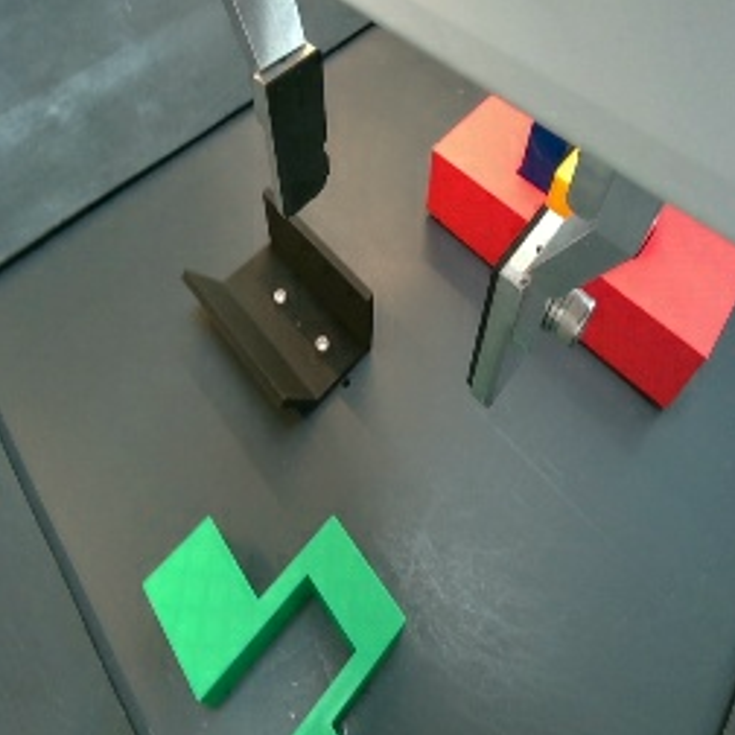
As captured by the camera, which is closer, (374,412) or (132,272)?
(374,412)

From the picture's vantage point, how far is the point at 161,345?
35.7 cm

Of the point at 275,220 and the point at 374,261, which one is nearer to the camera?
the point at 275,220

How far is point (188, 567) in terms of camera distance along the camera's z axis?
0.255 m

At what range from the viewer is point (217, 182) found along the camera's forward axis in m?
0.440

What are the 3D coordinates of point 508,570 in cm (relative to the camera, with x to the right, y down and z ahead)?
(8.9, 9.6, 28.7)

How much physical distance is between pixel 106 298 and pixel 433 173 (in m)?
0.289

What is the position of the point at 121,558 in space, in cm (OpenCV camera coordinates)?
(-15.7, 9.2, 28.7)

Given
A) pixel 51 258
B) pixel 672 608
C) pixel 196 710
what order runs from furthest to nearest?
pixel 51 258 → pixel 672 608 → pixel 196 710

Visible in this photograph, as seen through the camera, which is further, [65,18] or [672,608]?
[65,18]

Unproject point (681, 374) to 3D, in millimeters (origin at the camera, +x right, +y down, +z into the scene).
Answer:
(214, 4, 310)

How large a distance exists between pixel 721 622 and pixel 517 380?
164mm

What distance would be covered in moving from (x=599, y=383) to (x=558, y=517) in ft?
0.308

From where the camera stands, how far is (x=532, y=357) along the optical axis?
35.7 cm

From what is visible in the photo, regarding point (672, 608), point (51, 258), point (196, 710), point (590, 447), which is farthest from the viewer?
point (51, 258)

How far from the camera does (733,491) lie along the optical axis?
1.021 feet

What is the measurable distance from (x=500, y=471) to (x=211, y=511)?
7.75 inches

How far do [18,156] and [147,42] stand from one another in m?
0.142

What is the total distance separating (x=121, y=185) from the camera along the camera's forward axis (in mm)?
429

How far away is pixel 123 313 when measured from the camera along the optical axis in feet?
1.216

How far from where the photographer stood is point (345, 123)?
48.3cm

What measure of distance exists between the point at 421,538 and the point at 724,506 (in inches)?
8.14

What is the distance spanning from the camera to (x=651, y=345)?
31.6 cm
